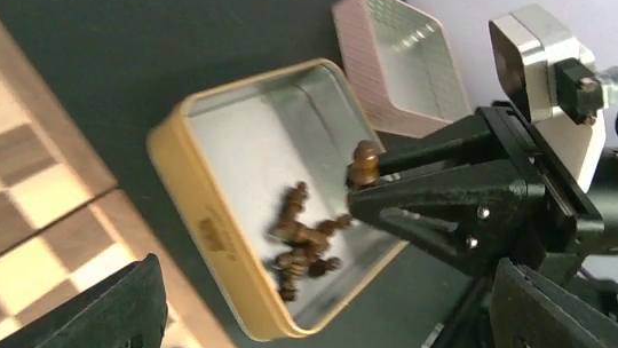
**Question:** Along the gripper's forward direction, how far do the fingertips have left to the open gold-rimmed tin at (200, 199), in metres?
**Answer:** About 0.183 m, forward only.

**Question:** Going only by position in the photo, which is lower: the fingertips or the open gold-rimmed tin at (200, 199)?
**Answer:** The fingertips are lower in the photo.

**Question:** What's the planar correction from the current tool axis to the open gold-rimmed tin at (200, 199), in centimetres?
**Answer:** You'd move 8.9 cm left and 10.2 cm down.

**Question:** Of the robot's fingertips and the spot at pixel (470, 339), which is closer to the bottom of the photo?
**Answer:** The spot at pixel (470, 339) is closer to the bottom edge than the robot's fingertips.

